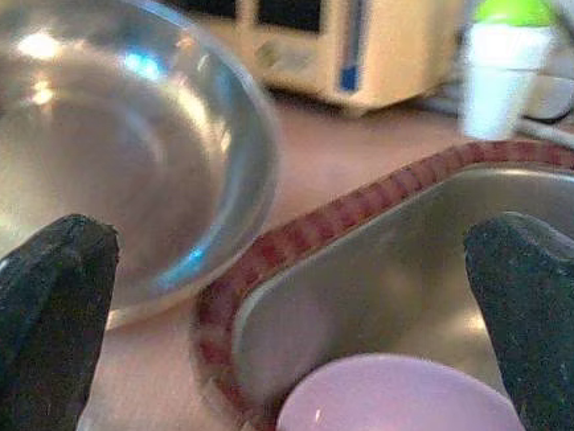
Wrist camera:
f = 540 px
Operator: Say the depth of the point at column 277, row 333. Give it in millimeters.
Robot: 257 mm, roughly.
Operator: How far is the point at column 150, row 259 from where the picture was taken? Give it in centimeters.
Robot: That's 21.2 cm.
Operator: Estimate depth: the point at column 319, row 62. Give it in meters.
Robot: Roughly 0.394 m from the viewpoint.
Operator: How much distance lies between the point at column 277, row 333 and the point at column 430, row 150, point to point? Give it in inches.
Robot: My estimate is 7.5 in.
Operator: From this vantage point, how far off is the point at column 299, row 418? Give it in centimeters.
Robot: Roughly 28.8 cm.
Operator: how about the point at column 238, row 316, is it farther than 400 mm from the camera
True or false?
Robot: False
